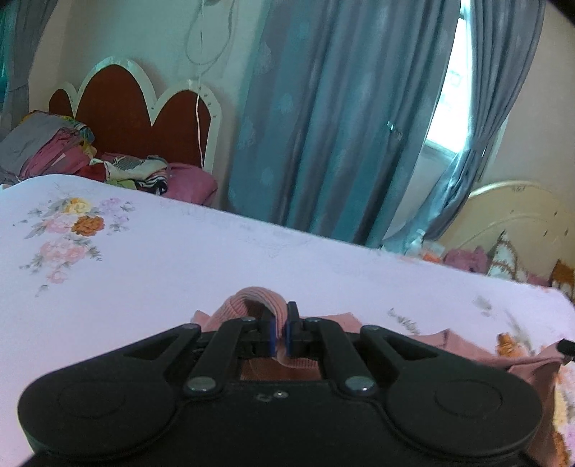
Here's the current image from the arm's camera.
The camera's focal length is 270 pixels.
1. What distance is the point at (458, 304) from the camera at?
about 39.9 cm
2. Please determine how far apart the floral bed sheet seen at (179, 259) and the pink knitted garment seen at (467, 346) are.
about 44.4 cm
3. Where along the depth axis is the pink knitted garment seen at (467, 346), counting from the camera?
about 31.0 cm
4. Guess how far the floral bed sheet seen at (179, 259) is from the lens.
about 34.8 cm
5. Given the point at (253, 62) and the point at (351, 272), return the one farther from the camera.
the point at (253, 62)
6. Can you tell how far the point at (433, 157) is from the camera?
about 116.6 cm
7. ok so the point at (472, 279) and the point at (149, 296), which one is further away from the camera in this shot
the point at (472, 279)
